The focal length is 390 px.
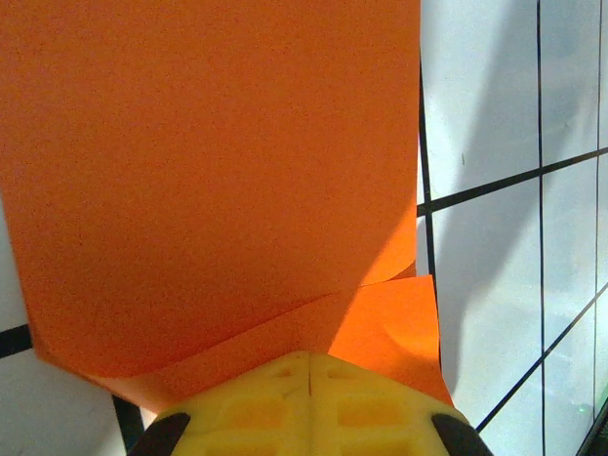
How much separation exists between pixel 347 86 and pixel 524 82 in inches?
4.60

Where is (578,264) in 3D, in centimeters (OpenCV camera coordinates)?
(17.0, 2.2, 24.0)

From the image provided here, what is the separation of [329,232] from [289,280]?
0.054 ft

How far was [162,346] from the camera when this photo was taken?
0.072m

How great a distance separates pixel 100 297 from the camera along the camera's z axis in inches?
2.55

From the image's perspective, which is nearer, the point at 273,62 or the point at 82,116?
the point at 82,116

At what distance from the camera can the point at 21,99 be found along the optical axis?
5.6 cm

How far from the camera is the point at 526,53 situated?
0.563 feet

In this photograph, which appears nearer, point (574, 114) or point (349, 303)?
point (349, 303)

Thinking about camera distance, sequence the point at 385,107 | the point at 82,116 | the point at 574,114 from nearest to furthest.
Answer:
the point at 82,116 → the point at 385,107 → the point at 574,114

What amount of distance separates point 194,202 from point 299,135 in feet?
0.099

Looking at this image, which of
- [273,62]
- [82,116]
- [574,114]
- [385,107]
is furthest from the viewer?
[574,114]

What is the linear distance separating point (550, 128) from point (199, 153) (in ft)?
0.630

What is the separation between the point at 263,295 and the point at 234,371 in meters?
0.017

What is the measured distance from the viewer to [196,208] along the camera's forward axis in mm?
75

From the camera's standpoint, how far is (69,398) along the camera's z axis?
0.063 m

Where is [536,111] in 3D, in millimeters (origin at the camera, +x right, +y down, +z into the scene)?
(109, -55, 182)

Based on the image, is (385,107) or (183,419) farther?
(385,107)

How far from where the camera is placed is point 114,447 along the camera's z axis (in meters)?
0.068

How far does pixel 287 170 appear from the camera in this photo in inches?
3.47

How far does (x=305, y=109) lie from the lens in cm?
9.1

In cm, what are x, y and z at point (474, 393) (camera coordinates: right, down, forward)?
(7.1, 6.9, 15.9)

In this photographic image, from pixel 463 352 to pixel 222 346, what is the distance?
0.354ft
